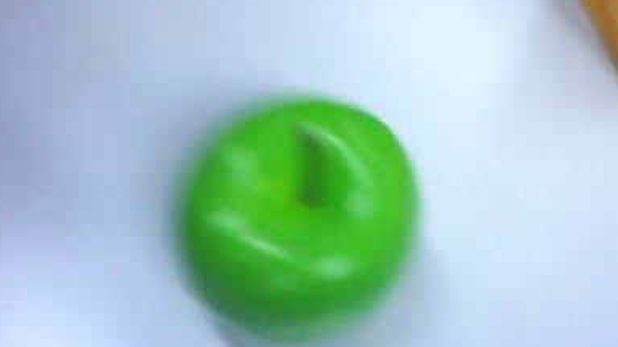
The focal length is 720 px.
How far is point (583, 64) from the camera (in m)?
0.349
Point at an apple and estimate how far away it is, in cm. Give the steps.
Location: (301, 219)
Opposite edges: (188, 264), (412, 166)
Apparent span = √((412 - 188)² + (264 - 166)²) = 244 px
True span ≈ 7.6 cm
Distance from the camera = focal length · true span / apparent span = 720 · 7.6 / 244 = 22.4 cm
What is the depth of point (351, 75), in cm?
32.4
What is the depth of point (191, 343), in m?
0.254
